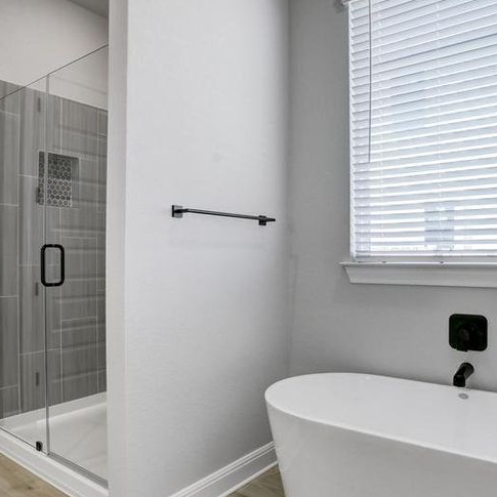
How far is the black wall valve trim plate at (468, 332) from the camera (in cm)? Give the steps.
Opposite edges: (448, 332), (488, 332)
Real size ≈ 17.5 cm
Size in pixels = 488 − 448 = 40 px
Focal length ≈ 450 px
Depth = focal length × real size ÷ size in pixels = 450 × 17.5 ÷ 40 = 196.9 cm
